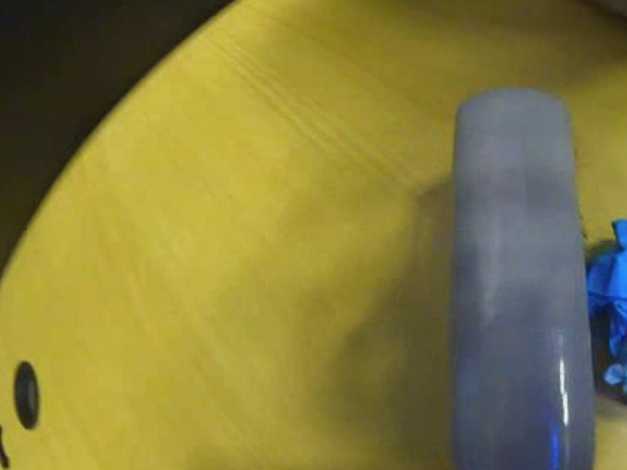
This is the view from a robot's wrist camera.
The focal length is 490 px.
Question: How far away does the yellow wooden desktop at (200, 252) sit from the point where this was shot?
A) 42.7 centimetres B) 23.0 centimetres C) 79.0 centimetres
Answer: B)

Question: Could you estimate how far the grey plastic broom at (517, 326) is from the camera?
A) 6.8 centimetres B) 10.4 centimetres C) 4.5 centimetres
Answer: B)

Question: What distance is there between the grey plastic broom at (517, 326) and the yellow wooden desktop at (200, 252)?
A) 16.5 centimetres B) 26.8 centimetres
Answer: A)

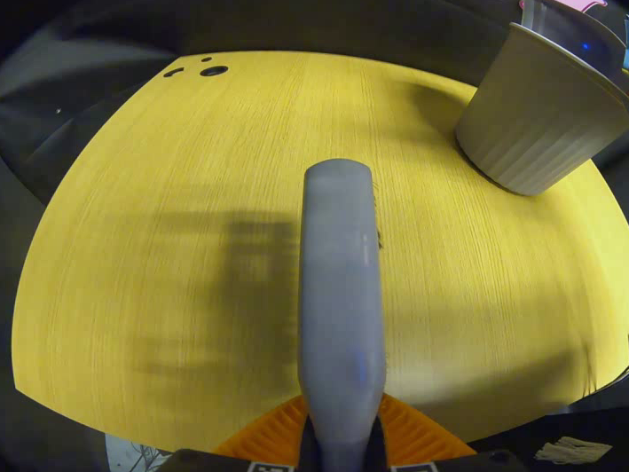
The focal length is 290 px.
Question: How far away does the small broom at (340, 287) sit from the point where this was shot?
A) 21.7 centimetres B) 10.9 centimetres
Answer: B)

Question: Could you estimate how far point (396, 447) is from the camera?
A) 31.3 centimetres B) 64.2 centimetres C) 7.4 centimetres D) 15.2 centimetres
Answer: C)

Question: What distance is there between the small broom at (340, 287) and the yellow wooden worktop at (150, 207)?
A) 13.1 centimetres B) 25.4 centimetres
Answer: B)

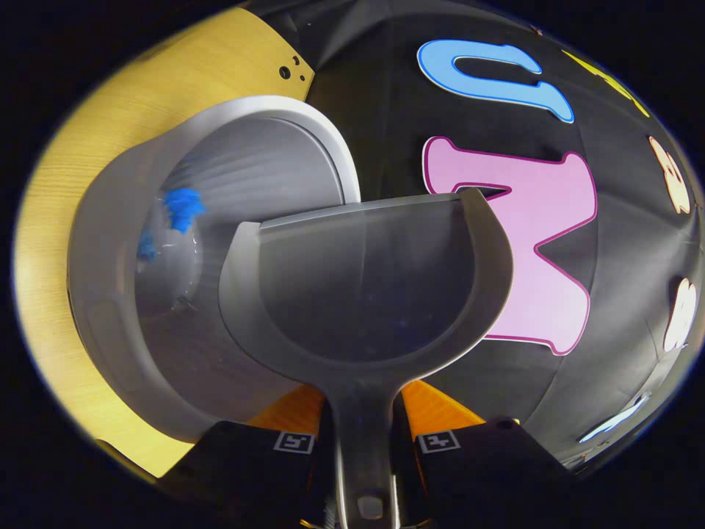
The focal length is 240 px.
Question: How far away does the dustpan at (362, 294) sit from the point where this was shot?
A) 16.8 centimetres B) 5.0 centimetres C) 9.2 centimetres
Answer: A)

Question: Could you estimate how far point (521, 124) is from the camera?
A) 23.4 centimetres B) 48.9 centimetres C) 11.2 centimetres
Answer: A)

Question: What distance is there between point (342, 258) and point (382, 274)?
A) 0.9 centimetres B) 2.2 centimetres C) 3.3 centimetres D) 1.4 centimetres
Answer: C)

